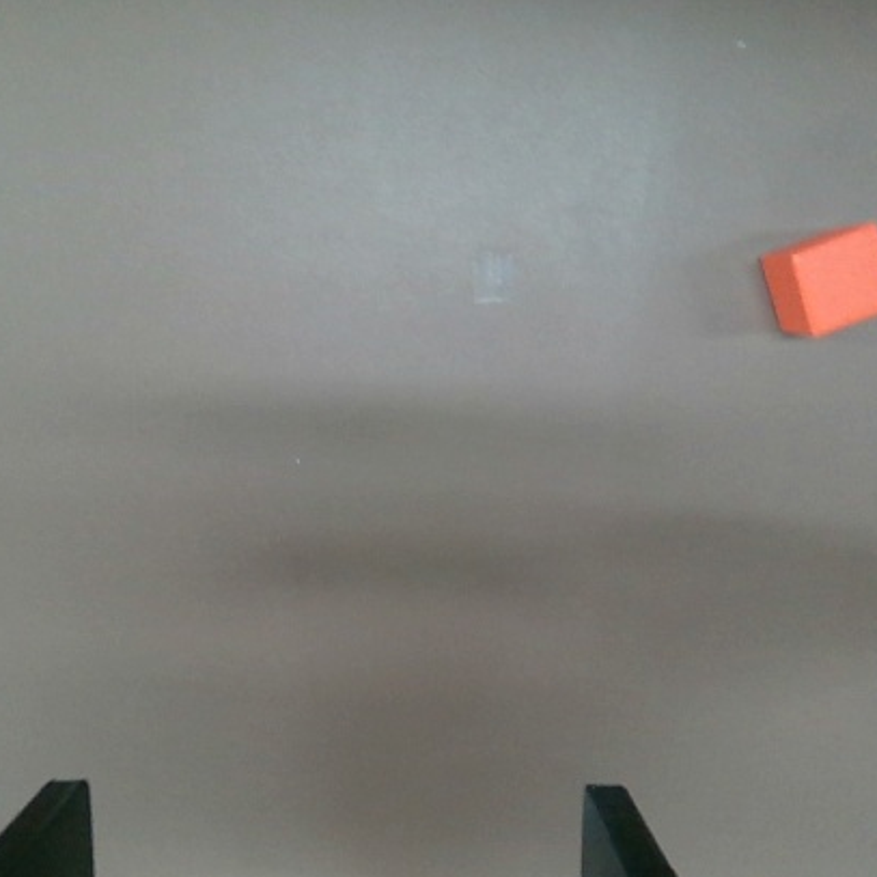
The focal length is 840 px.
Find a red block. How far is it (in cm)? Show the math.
Position in the image: (828, 283)
Edge pixels: (817, 238), (846, 326)
Size in pixels = √((846 − 817)² + (326 − 238)²) = 93 px
True size ≈ 5.2 cm
Depth = focal length × true size / size in pixels = 840 × 5.2 / 93 = 47.0 cm
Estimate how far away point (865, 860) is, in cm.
59.5
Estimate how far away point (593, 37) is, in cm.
47.9
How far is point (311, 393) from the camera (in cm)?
53.8
